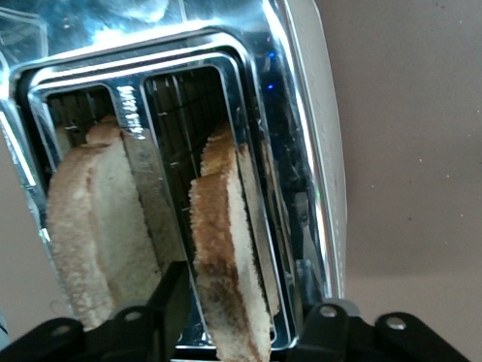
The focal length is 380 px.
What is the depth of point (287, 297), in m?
0.179
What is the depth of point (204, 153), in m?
0.158
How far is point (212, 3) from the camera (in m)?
0.143
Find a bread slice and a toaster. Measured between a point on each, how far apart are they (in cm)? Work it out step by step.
Bread slice: pixel (103, 255), depth: about 14.4 cm
Toaster: pixel (168, 30), depth: about 14.7 cm
Gap in the image plane: about 9.1 cm
Depth gap = 14.7 - 14.4 = 0.3 cm
Distance = sqrt(gap in the image plane^2 + depth gap^2) = sqrt(9.1^2 + 0.3^2) = 9.1 cm
